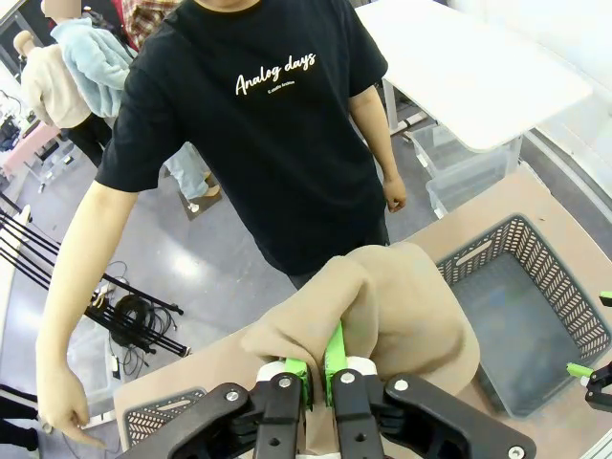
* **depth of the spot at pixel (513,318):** 556 millimetres
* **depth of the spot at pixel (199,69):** 467 millimetres
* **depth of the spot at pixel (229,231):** 2129 millimetres
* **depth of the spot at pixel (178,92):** 475 millimetres
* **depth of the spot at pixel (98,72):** 1278 millimetres
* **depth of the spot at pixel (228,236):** 2117 millimetres
